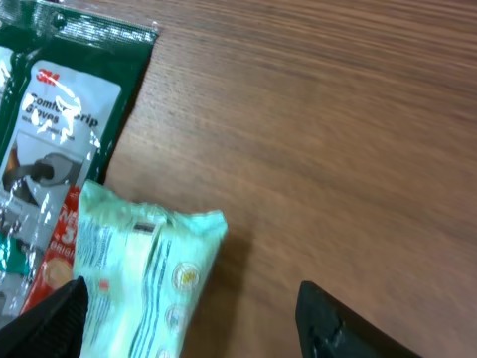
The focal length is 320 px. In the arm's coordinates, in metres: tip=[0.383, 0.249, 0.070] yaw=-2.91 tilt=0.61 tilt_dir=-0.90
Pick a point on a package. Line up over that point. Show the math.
Package: pixel (147, 247)
Where the gripper would land: (234, 261)
Gap right in the image ≈ -0.034 m
Gap up in the image ≈ 0.009 m
Image right, in the arm's axes = (cos(yaw), sin(yaw)) = (cos(-2.91), sin(-2.91)) = (-0.973, -0.230)
Image up, in the arm's axes = (-sin(yaw), cos(yaw)) = (0.230, -0.973)
Move = gap right · image right + gap up · image up = -0.034 · (-0.973, -0.230) + 0.009 · (0.230, -0.973) = (0.035, -0.001) m
New position = tip + move = (0.383, 0.249) + (0.035, -0.001) = (0.418, 0.248) m
Length of the move = √(0.035² + (-0.001)²) = 0.035 m
Lined up already (within 0.02 m)? 0.035 ≥ 0.02, so no
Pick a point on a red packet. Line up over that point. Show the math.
Red packet: pixel (54, 274)
Where the gripper would land: (234, 261)
Gap right in the image ≈ -0.103 m
Gap up in the image ≈ -0.011 m
Image right, in the arm's axes = (cos(yaw), sin(yaw)) = (cos(-2.91), sin(-2.91)) = (-0.973, -0.230)
Image up, in the arm's axes = (-sin(yaw), cos(yaw)) = (0.230, -0.973)
Move = gap right · image right + gap up · image up = -0.103 · (-0.973, -0.230) + (-0.011) · (0.230, -0.973) = (0.098, 0.034) m
New position = tip + move = (0.383, 0.249) + (0.098, 0.034) = (0.481, 0.283) m
Length of the move = √(0.098² + 0.034²) = 0.104 m
Lined up already (within 0.02 m)? 0.104 ≥ 0.02, so no
